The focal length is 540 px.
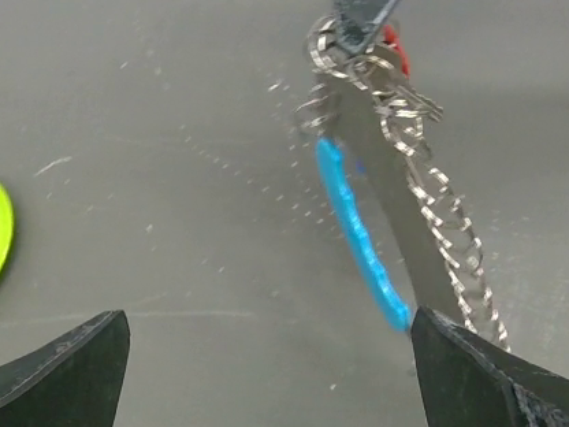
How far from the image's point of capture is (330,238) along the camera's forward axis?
0.395 metres

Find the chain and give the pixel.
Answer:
(421, 200)

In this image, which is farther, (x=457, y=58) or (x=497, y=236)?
(x=457, y=58)

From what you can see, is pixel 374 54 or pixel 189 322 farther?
pixel 189 322

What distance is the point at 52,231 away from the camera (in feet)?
1.526

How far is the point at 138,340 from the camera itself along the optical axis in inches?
15.67

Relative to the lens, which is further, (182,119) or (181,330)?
(182,119)

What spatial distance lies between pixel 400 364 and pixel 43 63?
1.559 ft

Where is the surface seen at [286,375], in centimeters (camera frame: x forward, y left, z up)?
(35.9, -0.1, -11.1)

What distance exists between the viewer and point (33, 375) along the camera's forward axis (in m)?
0.092

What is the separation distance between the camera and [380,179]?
23.9cm

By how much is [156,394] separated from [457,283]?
0.251m

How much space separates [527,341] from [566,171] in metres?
0.123

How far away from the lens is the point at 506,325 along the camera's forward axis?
1.110ft

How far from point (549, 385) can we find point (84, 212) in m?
0.436

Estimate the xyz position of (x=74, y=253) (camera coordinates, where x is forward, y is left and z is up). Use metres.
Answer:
(0.448, 0.180, -0.035)

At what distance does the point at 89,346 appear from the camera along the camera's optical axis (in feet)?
0.379

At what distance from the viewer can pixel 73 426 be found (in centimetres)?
10.4
